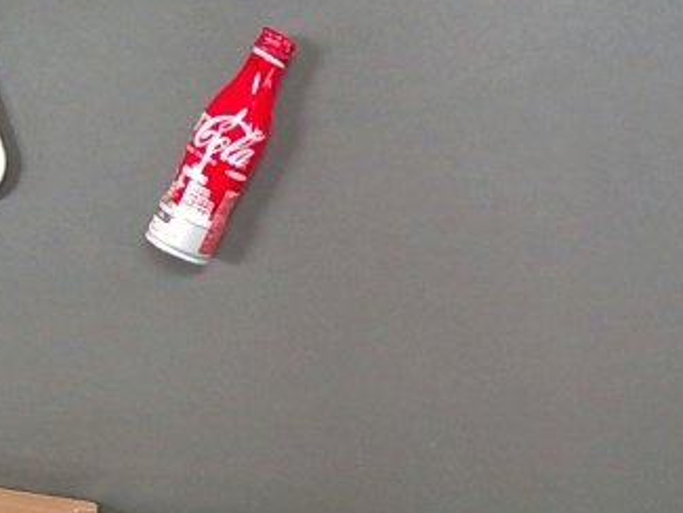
**Question:** Under 100 centimeters from the camera, the spot at pixel (207, 200)?
**Answer:** yes

**Question:** Distance from camera to the spot at pixel (448, 158): does it exceed 150 centimeters?
**Answer:** no

**Question:** How far does the camera sit from the spot at pixel (299, 276) in cm? Number only.
**Answer:** 69.0

**Question:** What's the spatial distance between the spot at pixel (207, 200) and the spot at pixel (299, 276) in cm? Number only.
**Answer:** 10.3

**Question:** Estimate how far from the lens the spot at pixel (251, 255) is. In cm, please. Number only.
**Answer:** 69.2

**Question:** The spot at pixel (293, 396): more than 200 centimeters from the lens or not?
**Answer:** no

